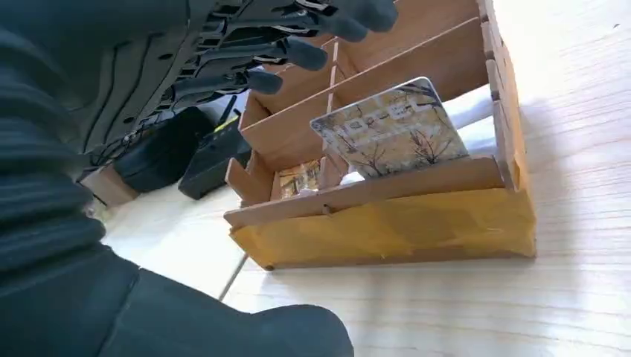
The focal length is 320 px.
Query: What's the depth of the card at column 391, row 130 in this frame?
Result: Roughly 13.0 centimetres.
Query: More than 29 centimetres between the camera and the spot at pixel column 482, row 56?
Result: Nope
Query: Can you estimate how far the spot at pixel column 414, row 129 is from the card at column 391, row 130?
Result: They're about 0.9 centimetres apart.
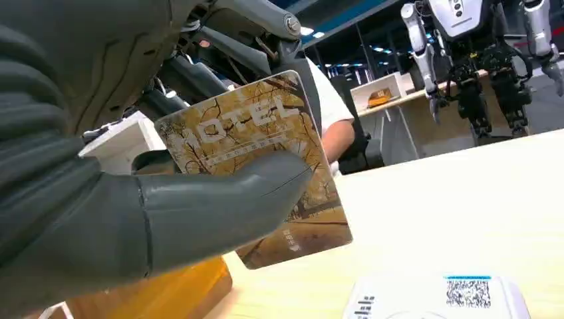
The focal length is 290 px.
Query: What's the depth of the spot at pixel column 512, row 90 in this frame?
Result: Roughly 163.6 centimetres.
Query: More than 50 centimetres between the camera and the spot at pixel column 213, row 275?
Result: Nope
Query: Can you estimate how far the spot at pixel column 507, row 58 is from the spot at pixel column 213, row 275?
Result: They're about 196.7 centimetres apart.
